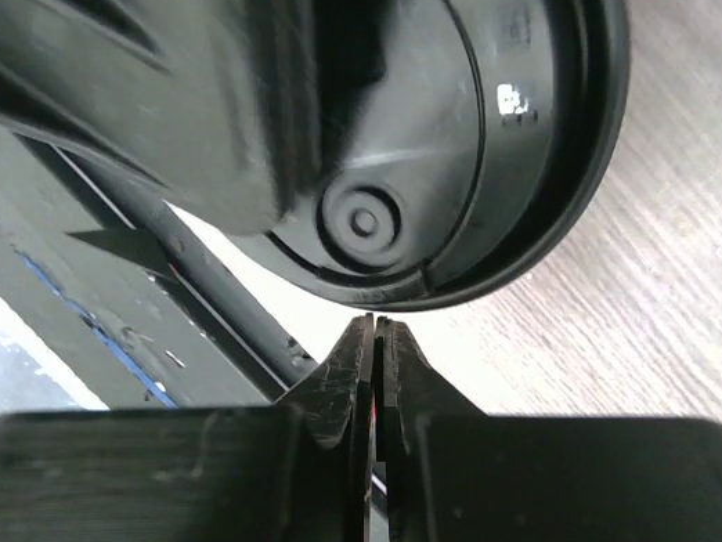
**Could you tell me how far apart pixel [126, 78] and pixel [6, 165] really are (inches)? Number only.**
11

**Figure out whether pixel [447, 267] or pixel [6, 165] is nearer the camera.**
pixel [447, 267]

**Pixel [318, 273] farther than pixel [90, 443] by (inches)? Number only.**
3

